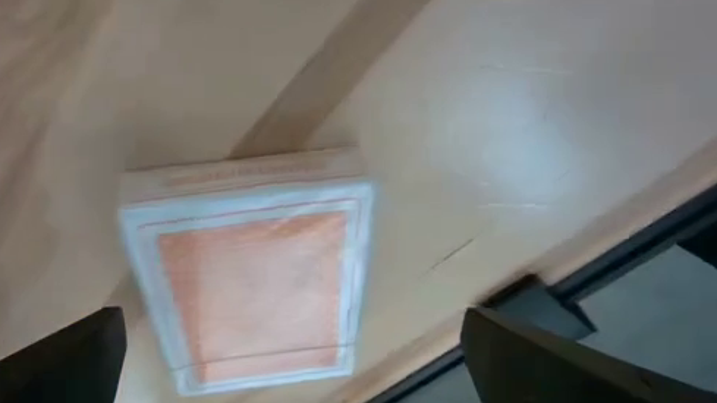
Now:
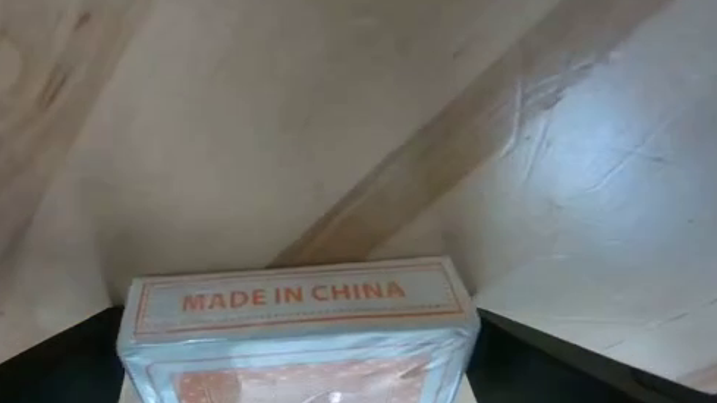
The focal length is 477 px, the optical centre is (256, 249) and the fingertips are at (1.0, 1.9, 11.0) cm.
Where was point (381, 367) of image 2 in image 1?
[311, 223]
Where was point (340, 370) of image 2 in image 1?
[282, 227]
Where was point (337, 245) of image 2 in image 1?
[275, 139]
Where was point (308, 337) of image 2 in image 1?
[255, 197]
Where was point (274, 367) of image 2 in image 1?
[232, 226]
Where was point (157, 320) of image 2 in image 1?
[145, 192]
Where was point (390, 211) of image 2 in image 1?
[312, 106]
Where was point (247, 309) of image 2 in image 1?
[211, 183]
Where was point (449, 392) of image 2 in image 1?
[364, 242]
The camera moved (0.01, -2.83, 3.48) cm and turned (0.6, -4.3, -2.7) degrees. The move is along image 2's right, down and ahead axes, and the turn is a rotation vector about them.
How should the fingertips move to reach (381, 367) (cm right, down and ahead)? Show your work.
Same point in image 1: (311, 223)
Lens distortion: small
Corrected for the turn = (311, 223) rotated by (-0.6, 4.3, 2.7) degrees = (349, 231)
Shift in y = 231 - 367 = -136 px
Pixels from centre = 231 - 249 = -18 px
Depth = (focal length * move down - pixels from centre * move ahead) / shift = (477 * (-2.83) - (-18) * 3.48) / (-136) = (-1349.91 - (-62.64)) / (-136) = -1287.27 / (-136) = 9.5 cm
Right of the camera = (x - centre x) * depth / focal length = (381 - 256) * 9.5 / 477 = 2.5 cm
Down from the camera = (y - centre y) * depth / focal length = (367 - 249) * 9.5 / 477 = 2.4 cm
Offset = (right, down, depth) - fingertips = (2.5, 2.4, 9.5) - (1.0, 1.9, 11.0) = (1.5, 0.5, -1.5) cm
Is that point where the fingertips would close? yes
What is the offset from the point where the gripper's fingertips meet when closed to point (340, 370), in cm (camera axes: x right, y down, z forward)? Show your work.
Same point in image 1: (282, 227)
Lens distortion: small
Corrected for the turn = (282, 227) rotated by (-0.6, 4.3, 2.7) degrees = (319, 234)
Shift in y = 234 - 370 = -136 px
Pixels from centre = 234 - 249 = -15 px
Depth = (focal length * move down - pixels from centre * move ahead) / shift = (477 * (-2.83) - (-15) * 3.48) / (-136) = (-1349.91 - (-52.2)) / (-136) = -1297.71 / (-136) = 9.5 cm
Right of the camera = (x - centre x) * depth / focal length = (340 - 256) * 9.5 / 477 = 1.7 cm
Down from the camera = (y - centre y) * depth / focal length = (370 - 249) * 9.5 / 477 = 2.4 cm
Offset = (right, down, depth) - fingertips = (1.7, 2.4, 9.5) - (1.0, 1.9, 11.0) = (0.7, 0.5, -1.5) cm
Is that point where the fingertips would close? yes
